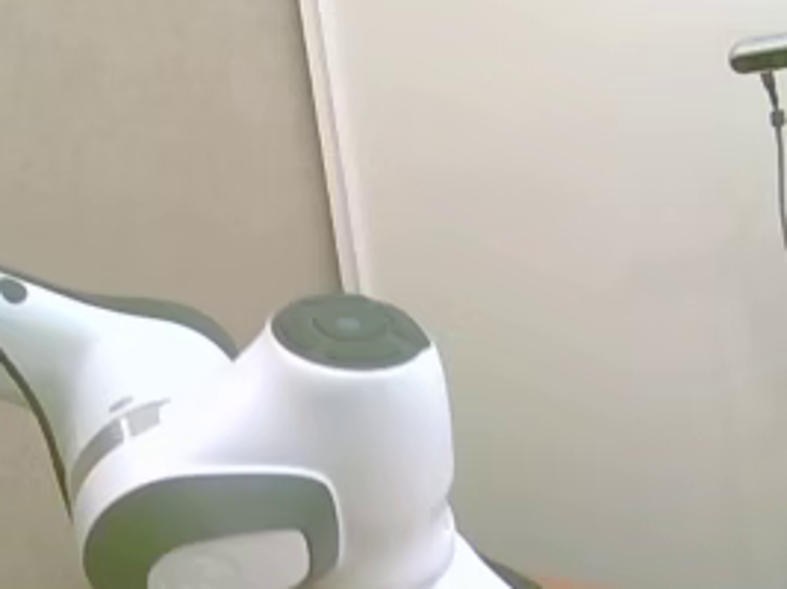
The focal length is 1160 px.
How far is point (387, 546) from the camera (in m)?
0.548
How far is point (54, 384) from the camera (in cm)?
56.5
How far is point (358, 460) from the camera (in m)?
0.512
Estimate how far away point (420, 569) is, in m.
0.562
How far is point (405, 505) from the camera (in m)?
0.533
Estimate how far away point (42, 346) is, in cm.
55.2
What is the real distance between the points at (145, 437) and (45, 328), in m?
0.090
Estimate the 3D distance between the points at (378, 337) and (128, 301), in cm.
15.6
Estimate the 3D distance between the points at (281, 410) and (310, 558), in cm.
6.9
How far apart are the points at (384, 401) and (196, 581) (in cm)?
11.2
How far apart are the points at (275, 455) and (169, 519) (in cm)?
5.2
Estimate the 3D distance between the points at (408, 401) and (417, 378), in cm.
1.1
